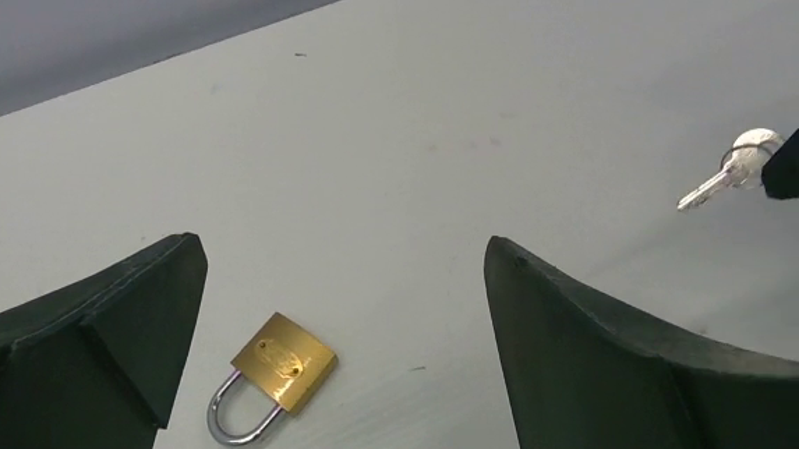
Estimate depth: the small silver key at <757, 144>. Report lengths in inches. 8.0
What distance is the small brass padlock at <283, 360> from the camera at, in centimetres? 29.9
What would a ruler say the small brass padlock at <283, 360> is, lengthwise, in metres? 0.072
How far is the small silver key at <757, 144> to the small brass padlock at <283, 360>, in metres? 0.241
